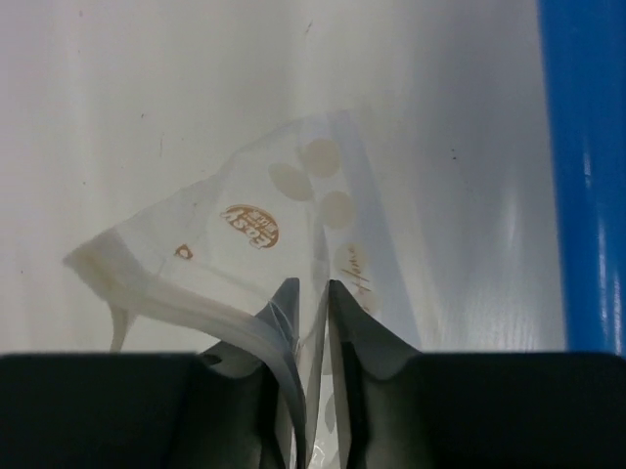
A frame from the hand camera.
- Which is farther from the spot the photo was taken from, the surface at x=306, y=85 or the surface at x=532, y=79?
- the surface at x=306, y=85
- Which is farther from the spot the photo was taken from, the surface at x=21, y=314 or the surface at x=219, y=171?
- the surface at x=21, y=314
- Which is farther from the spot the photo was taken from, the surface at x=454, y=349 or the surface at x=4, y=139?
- the surface at x=4, y=139
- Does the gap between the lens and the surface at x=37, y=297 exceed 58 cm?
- no
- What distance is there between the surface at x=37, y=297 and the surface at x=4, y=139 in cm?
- 17.8 cm
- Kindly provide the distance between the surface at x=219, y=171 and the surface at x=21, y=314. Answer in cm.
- 36.1 cm
